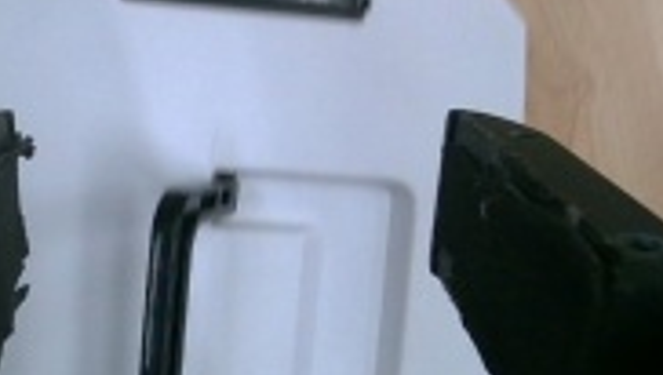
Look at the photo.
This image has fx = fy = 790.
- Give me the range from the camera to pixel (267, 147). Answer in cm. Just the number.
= 21.7
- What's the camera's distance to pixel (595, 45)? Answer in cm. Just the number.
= 28.2
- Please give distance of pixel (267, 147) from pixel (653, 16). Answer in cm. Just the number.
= 15.0
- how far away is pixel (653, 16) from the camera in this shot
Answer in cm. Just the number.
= 28.9
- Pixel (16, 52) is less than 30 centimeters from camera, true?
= yes
